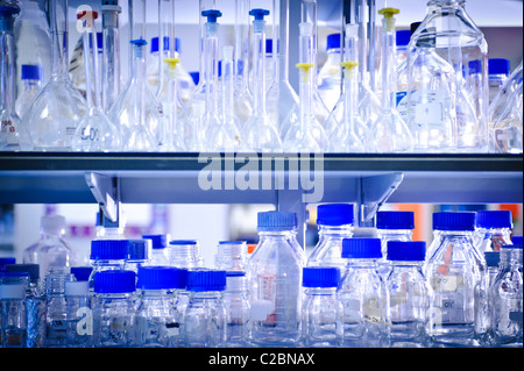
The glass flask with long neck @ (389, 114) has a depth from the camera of 1.29 m.
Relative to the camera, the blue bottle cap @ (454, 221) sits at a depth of 1.26 m.
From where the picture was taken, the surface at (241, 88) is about 1.36 m away.
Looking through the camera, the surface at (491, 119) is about 1.35 m away.
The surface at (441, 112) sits 1.27 m from the camera.
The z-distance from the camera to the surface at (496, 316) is 1.30 m.
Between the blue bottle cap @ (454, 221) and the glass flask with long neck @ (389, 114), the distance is 0.17 m.
